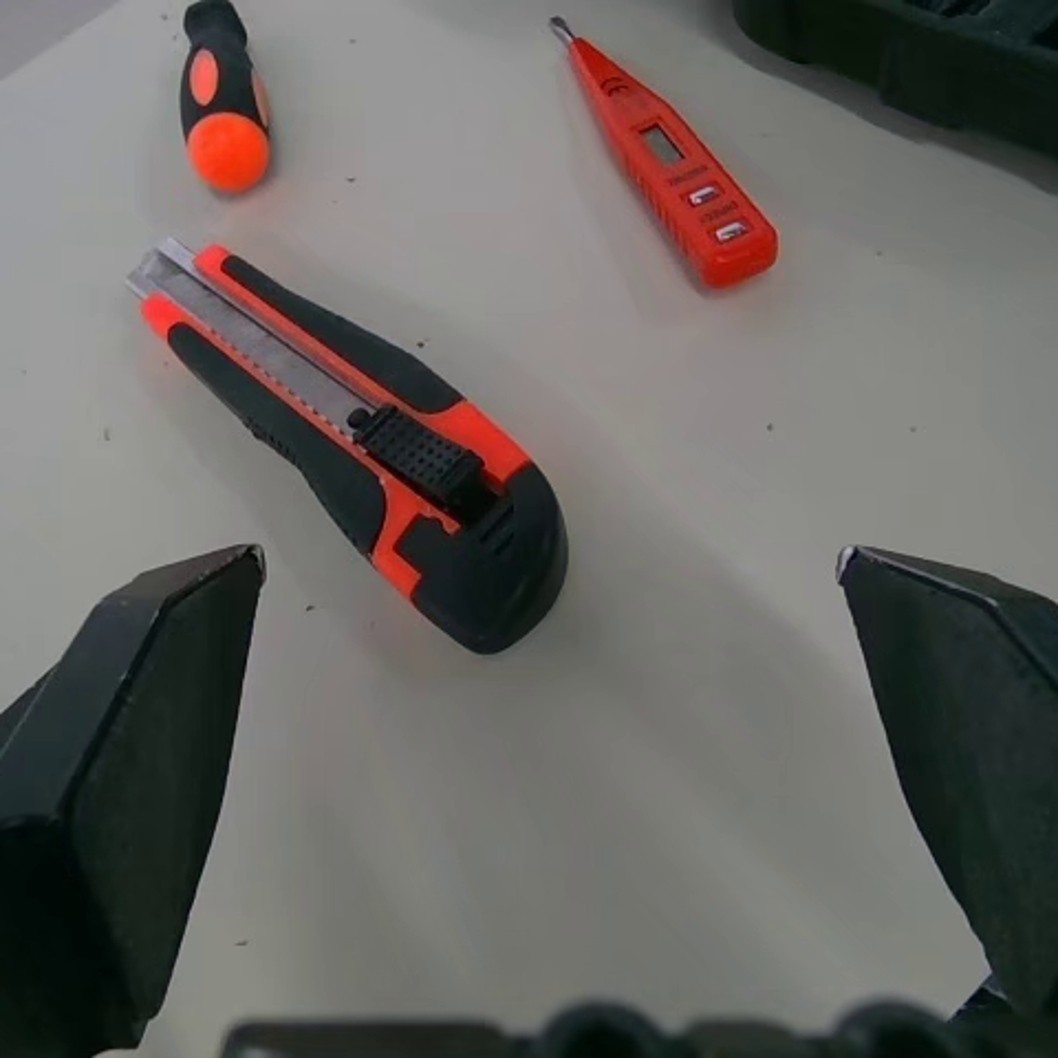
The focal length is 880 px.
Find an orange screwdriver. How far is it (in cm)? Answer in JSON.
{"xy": [721, 232], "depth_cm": 19.3}
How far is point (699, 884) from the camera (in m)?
0.137
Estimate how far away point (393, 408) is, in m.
0.178
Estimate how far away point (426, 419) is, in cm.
17.6
